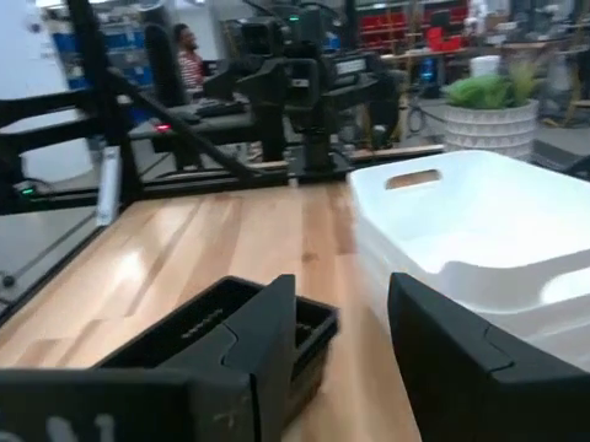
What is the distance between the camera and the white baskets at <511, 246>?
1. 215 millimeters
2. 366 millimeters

2

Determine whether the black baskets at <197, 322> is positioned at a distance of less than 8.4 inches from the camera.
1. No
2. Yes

1

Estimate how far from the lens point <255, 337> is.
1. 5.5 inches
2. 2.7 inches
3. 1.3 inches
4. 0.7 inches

2

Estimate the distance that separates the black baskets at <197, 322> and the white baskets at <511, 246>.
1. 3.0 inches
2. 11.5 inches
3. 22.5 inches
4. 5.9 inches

2

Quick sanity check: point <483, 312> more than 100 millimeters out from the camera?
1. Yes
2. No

1

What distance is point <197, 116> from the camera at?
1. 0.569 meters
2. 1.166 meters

2

